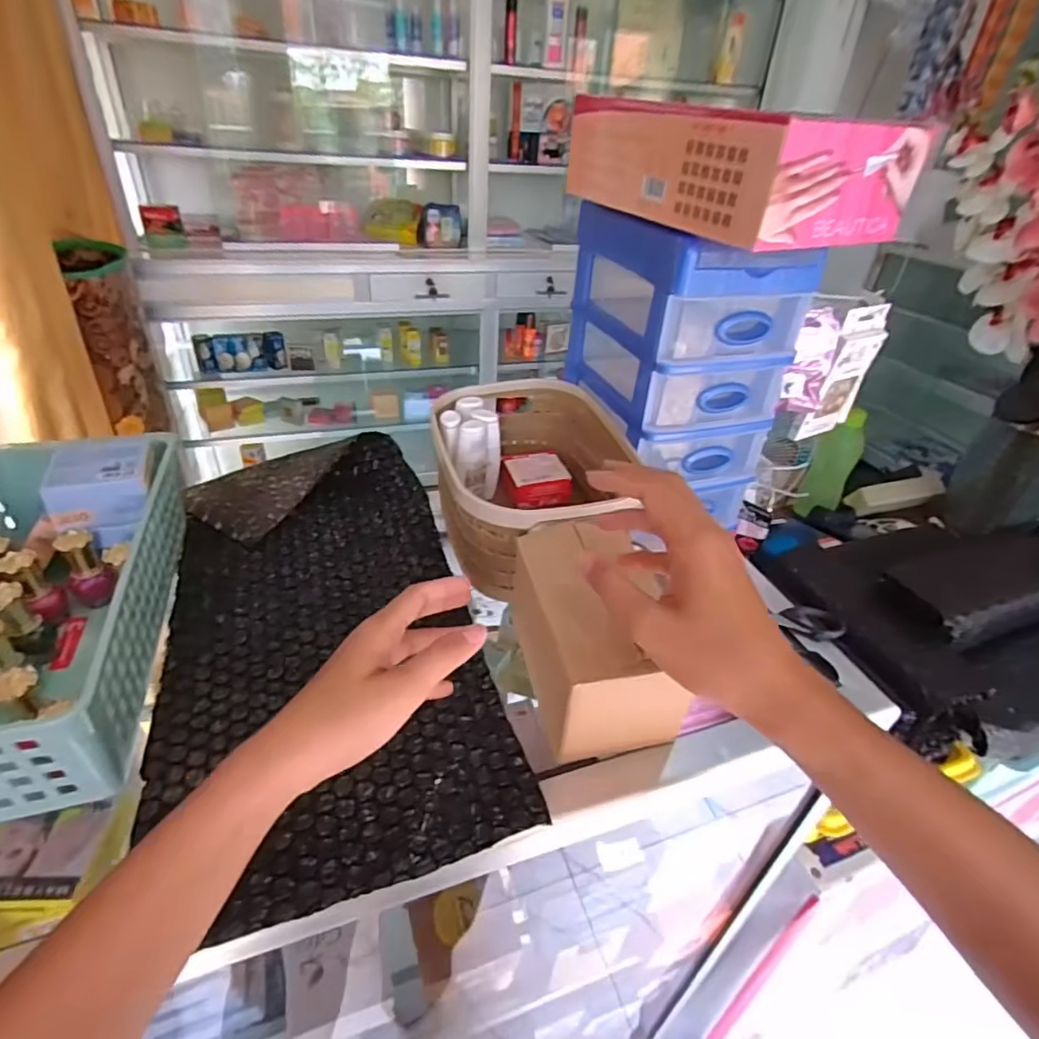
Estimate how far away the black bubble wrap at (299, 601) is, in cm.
43.2
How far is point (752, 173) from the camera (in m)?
0.381
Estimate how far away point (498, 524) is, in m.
0.473
